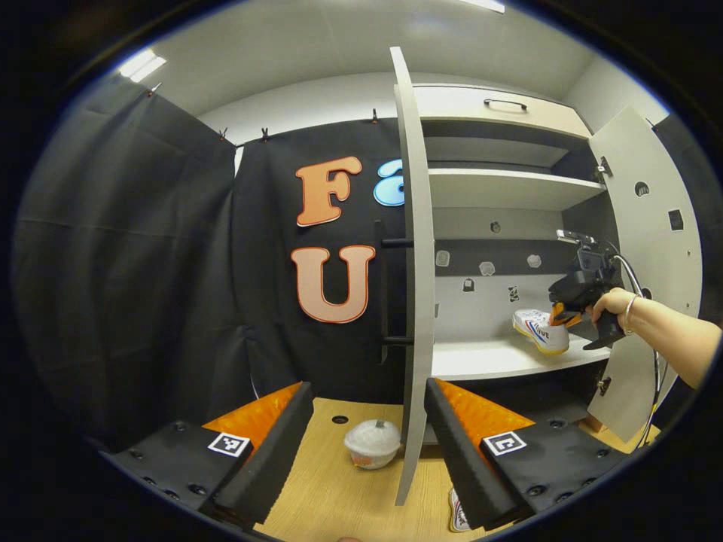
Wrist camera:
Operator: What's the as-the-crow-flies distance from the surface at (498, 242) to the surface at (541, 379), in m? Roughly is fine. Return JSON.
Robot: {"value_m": 0.54}
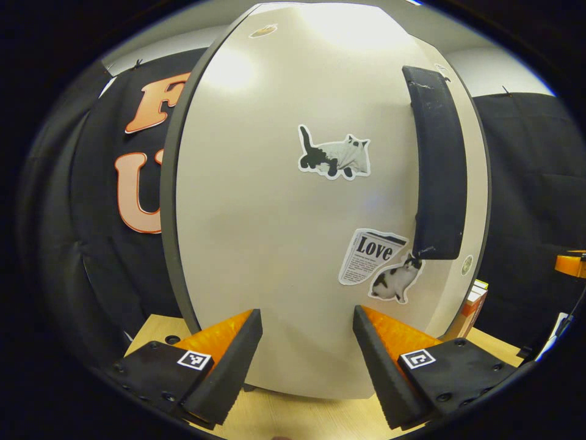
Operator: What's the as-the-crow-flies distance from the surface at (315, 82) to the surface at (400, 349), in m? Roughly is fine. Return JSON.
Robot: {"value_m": 0.22}
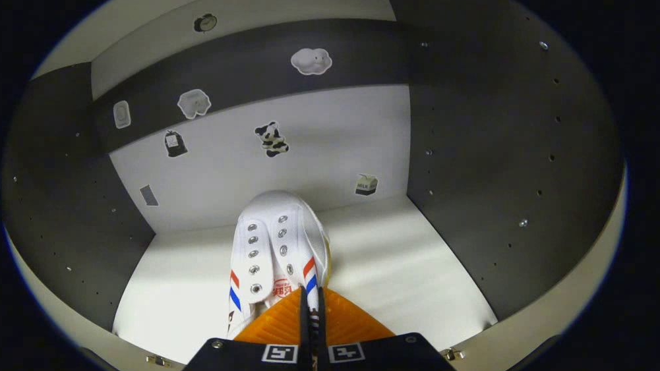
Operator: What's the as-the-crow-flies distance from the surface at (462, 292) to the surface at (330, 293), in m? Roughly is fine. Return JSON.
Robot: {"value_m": 0.21}
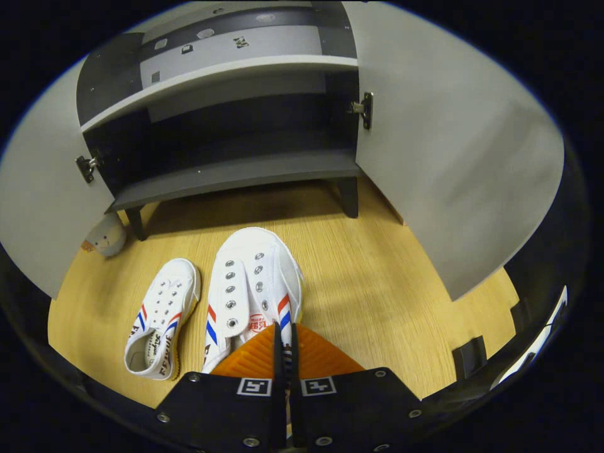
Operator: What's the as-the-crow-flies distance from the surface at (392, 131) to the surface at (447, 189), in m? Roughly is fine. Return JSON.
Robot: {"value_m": 0.10}
